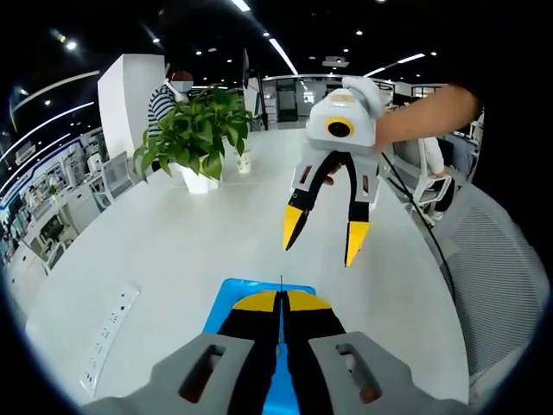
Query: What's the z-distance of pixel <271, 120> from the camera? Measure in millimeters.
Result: 5705
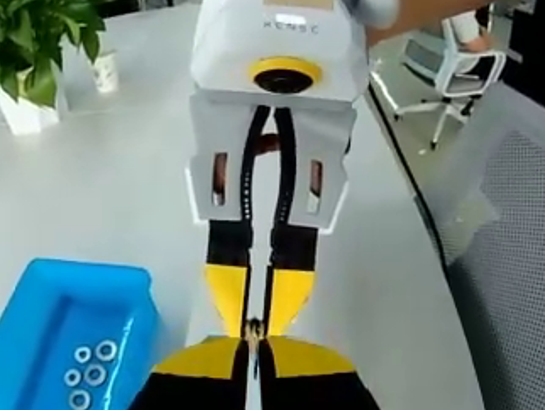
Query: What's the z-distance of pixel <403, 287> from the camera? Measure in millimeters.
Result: 301
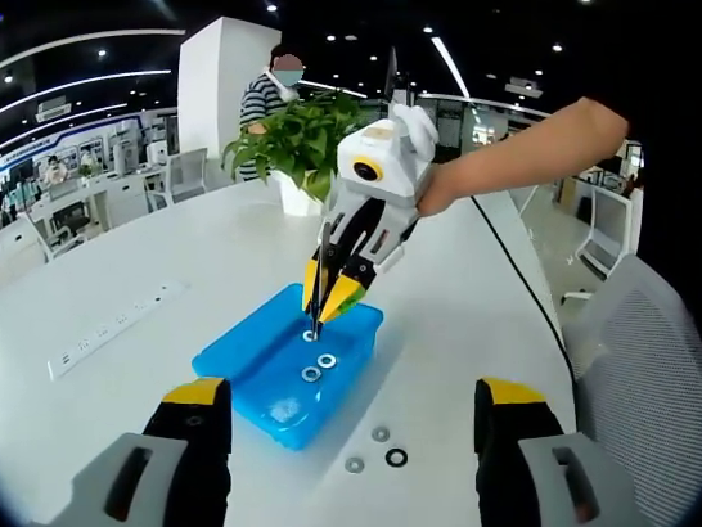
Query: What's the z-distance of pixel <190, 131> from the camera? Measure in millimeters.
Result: 2728
